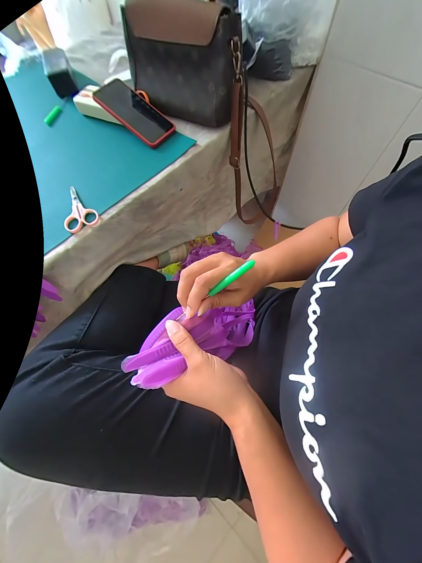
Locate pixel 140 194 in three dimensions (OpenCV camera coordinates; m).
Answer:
(-0.133, -0.164, 0.429)

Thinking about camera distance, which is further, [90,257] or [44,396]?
[90,257]

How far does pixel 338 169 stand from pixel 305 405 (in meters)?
0.71

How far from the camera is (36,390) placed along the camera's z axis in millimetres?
280

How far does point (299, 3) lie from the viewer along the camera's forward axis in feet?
1.56

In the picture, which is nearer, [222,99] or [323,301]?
[323,301]

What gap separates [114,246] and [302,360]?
15.27 inches

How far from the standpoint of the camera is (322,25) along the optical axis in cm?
55.5

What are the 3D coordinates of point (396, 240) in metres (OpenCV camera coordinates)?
(0.165, -0.037, 0.202)

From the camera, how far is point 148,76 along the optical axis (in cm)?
48.0

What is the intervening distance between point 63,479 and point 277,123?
2.911 feet

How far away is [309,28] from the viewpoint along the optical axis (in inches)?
21.19

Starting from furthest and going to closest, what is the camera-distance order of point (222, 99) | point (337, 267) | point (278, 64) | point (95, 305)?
point (278, 64) → point (222, 99) → point (95, 305) → point (337, 267)

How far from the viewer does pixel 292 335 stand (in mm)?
246

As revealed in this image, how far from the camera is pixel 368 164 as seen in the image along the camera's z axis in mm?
664

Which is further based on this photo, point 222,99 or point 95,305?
point 222,99

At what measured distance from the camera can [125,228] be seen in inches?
17.49

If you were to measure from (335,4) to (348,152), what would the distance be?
12.52 inches

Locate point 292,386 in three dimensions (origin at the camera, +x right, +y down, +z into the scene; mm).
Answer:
(77, 99, 214)

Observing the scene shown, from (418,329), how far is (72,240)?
455 mm

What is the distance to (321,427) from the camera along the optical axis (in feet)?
0.58

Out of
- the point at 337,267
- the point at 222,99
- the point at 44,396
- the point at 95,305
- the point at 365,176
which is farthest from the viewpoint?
the point at 365,176

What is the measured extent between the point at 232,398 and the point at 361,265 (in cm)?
18.0
